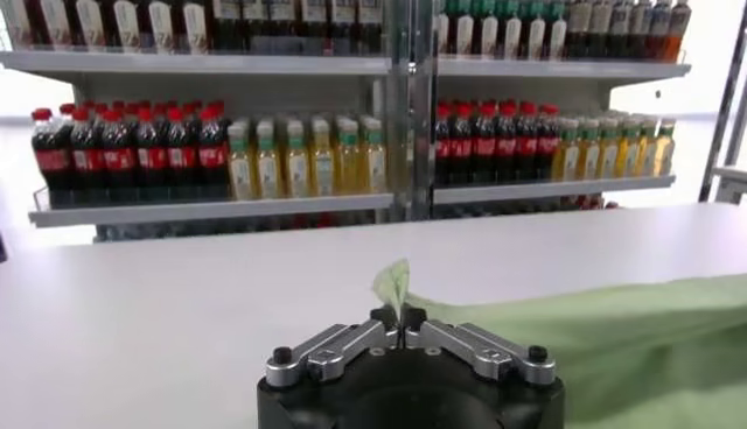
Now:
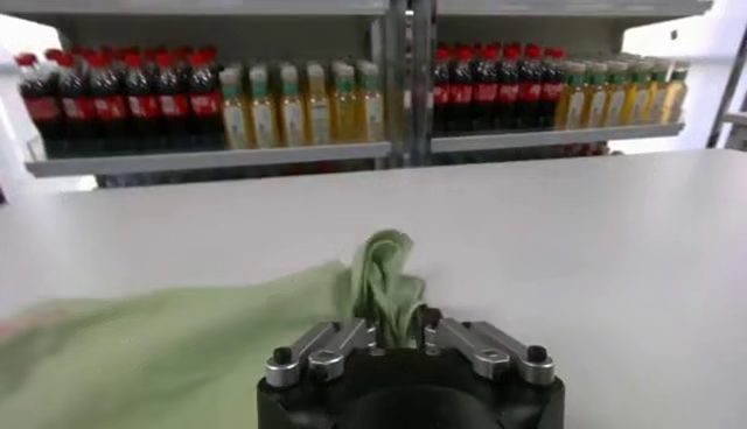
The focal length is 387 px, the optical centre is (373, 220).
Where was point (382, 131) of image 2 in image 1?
[384, 183]
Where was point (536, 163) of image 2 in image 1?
[541, 217]
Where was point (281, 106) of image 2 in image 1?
[286, 159]
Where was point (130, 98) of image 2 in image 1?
[139, 150]
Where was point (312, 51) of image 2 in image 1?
[315, 107]
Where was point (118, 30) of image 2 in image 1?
[131, 86]
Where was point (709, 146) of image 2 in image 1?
[701, 199]
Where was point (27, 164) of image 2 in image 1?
[31, 214]
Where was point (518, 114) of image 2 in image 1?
[517, 167]
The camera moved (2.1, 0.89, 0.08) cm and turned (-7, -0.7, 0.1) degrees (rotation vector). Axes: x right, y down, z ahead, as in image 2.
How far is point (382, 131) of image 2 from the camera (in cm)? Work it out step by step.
In image 1: (384, 183)
Lens distortion: small
Without the rotation = (384, 183) rotated by (7, 0.7, -0.1) degrees = (389, 134)
Parallax in x = 389 − 382 = 7 px, too small to triangulate
Depth ≈ 105.6 cm
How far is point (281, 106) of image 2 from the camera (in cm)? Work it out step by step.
In image 1: (286, 159)
Lens distortion: small
Without the rotation = (286, 159) rotated by (7, 0.7, -0.1) degrees = (289, 110)
Parallax in x = 289 − 281 = 8 px, too small to triangulate
Depth ≈ 100.3 cm
